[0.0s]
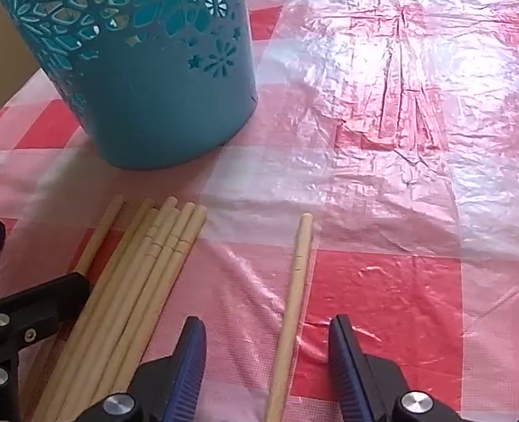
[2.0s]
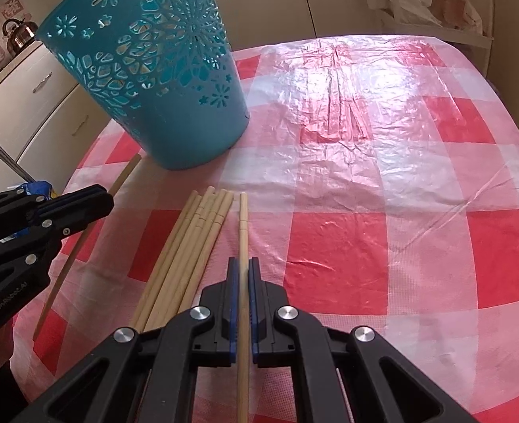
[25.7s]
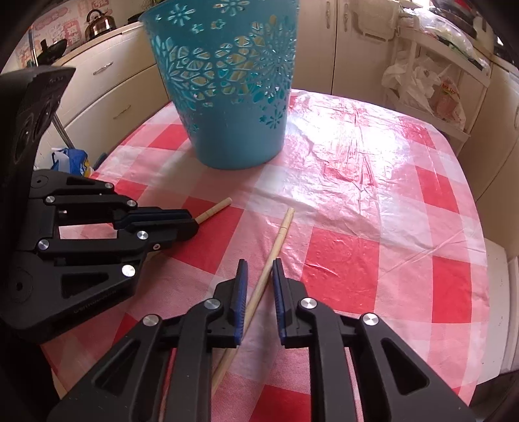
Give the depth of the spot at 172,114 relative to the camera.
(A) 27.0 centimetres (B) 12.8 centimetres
A
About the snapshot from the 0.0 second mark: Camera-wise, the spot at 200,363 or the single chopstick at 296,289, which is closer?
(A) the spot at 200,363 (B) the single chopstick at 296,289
A
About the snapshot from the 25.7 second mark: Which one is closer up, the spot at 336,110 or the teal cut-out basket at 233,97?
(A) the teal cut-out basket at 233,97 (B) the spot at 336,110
A
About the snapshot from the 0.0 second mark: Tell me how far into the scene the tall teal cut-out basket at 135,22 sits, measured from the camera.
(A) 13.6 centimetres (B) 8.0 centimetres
A
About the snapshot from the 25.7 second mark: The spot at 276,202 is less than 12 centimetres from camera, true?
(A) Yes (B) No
B
